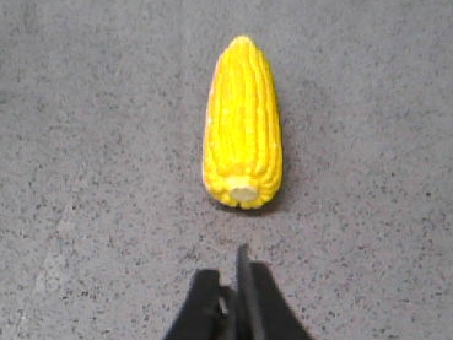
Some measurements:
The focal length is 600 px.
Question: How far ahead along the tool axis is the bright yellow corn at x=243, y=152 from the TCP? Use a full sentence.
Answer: The approach depth from the fingertips to the bright yellow corn at x=243, y=152 is about 245 millimetres.

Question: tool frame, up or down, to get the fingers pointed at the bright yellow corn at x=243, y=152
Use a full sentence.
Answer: In the tool frame, pointing straight at the bright yellow corn at x=243, y=152 requires the gripper to move down.

